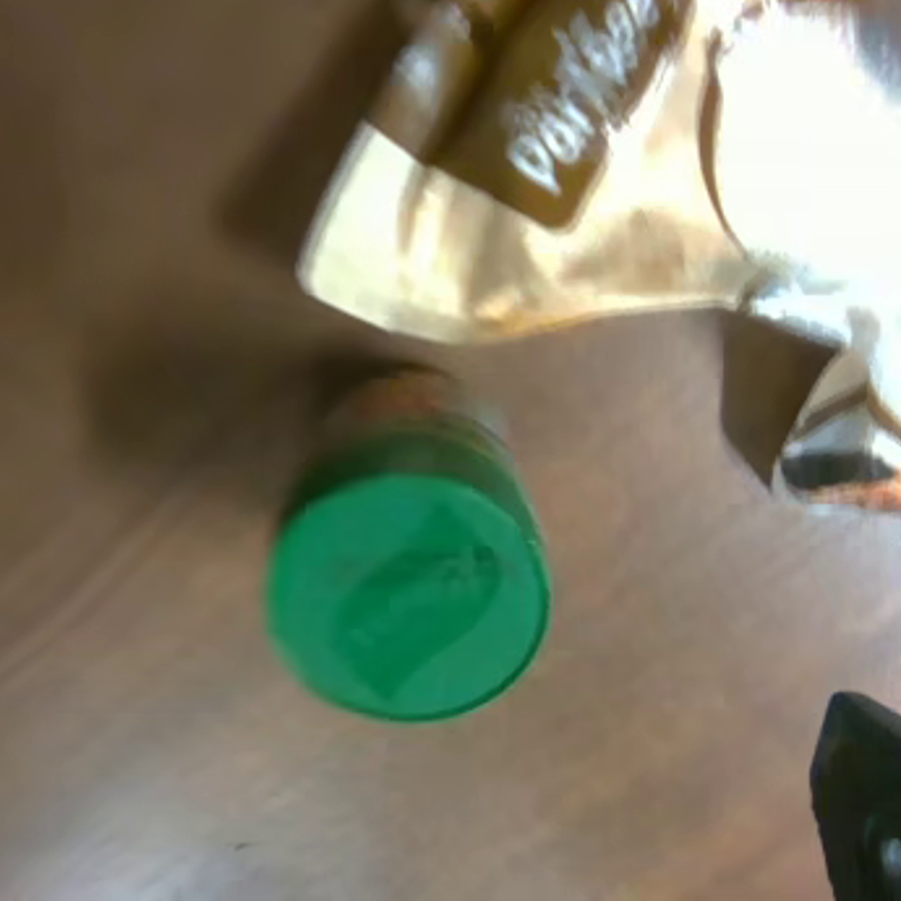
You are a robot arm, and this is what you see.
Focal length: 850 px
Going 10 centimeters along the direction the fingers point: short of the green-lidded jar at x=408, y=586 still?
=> No
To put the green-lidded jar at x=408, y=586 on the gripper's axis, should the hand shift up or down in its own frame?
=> Down
